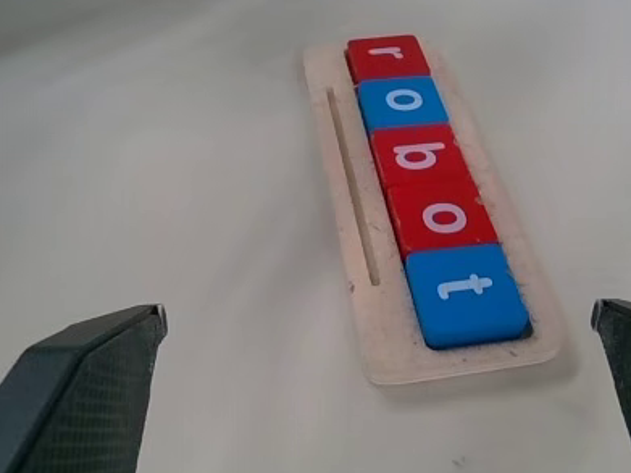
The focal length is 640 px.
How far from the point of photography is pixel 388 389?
175mm

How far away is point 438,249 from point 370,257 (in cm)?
2.2

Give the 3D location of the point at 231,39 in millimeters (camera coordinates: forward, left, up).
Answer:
(289, 37, 87)

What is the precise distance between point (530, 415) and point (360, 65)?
15.2 cm

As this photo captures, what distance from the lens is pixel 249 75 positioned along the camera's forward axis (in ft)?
0.888

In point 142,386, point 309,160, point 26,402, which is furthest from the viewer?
point 309,160

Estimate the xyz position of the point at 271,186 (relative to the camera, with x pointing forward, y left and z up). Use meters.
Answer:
(0.227, 0.015, 0.017)

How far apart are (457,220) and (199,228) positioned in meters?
0.086

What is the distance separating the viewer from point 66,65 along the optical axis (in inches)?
11.30

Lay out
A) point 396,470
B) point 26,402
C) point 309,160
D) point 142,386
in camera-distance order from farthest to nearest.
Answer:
point 309,160 > point 396,470 > point 142,386 > point 26,402

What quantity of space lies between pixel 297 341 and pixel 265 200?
0.058 metres

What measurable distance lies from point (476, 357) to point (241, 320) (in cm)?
7.1

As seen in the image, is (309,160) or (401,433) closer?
(401,433)

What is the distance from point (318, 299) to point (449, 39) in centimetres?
14.3

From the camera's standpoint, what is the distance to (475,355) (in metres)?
0.175

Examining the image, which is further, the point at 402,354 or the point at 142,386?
the point at 402,354

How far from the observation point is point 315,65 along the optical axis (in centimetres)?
26.8

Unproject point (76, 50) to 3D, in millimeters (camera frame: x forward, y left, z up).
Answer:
(293, 106, 82)

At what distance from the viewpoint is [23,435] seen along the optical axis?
0.206ft

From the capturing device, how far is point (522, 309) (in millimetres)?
176

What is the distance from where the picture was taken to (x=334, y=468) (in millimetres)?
163

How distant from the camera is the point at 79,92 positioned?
0.899ft

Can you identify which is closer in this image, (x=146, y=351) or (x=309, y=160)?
(x=146, y=351)
